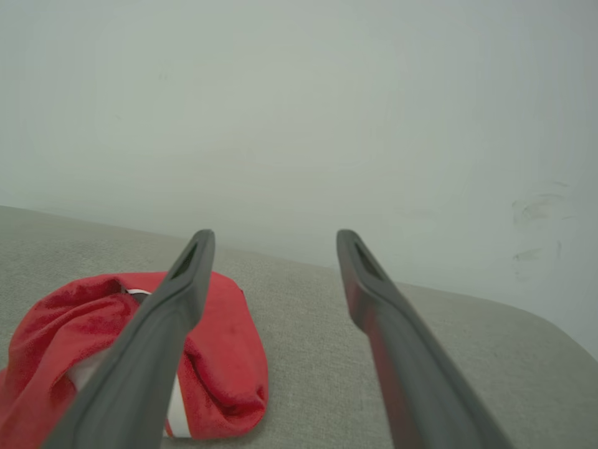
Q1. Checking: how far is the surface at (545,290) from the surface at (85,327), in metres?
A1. 0.782

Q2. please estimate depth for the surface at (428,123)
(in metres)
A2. 0.556

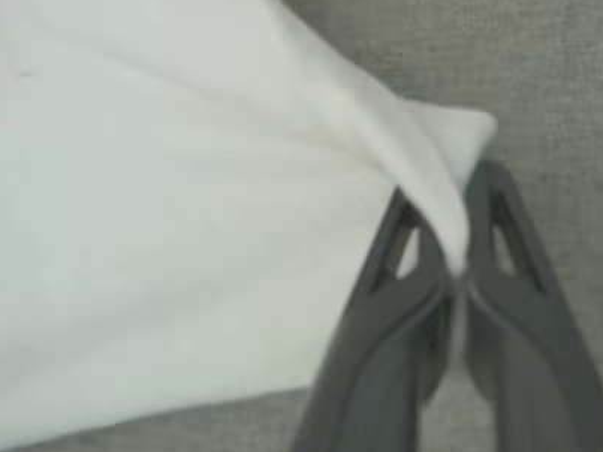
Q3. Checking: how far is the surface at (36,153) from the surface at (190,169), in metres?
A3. 0.037

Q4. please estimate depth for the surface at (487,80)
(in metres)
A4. 0.154

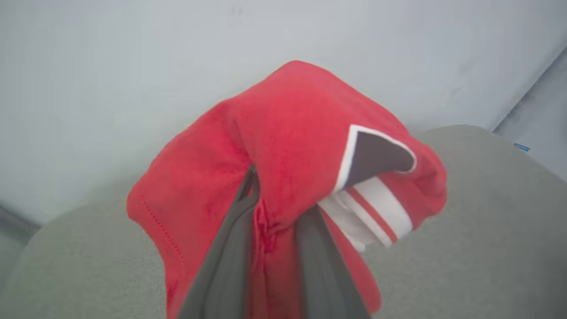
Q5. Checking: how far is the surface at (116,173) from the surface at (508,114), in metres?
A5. 1.369

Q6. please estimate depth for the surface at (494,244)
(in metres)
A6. 0.344

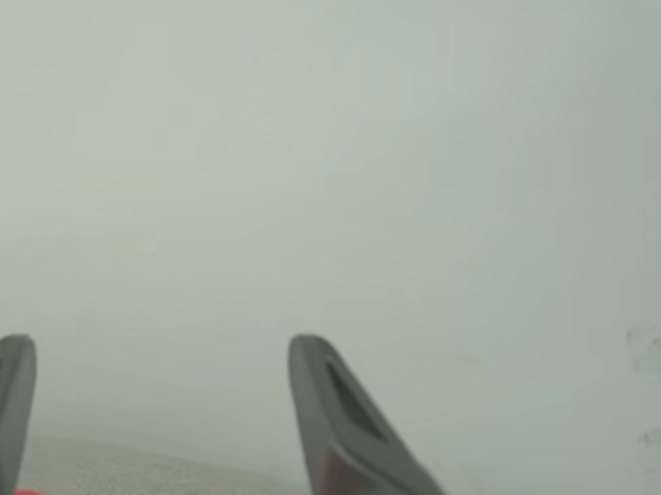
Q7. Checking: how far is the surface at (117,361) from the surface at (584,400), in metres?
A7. 0.461

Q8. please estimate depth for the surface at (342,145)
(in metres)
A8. 0.616

